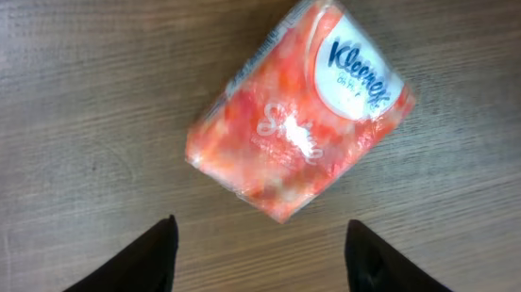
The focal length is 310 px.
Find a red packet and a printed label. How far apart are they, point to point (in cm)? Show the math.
Red packet: at (315, 99), depth: about 10.2 cm
Printed label: at (357, 84), depth: about 10.1 cm
Difference in the image plane: about 1.4 cm
Depth difference = 10.2 - 10.1 = 0.1 cm
Total distance = sqrt(difference in the image plane^2 + depth difference^2) = sqrt(1.4^2 + 0.1^2) = 1.4 cm
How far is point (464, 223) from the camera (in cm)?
19.0
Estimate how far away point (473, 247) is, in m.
0.203
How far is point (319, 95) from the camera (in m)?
0.102
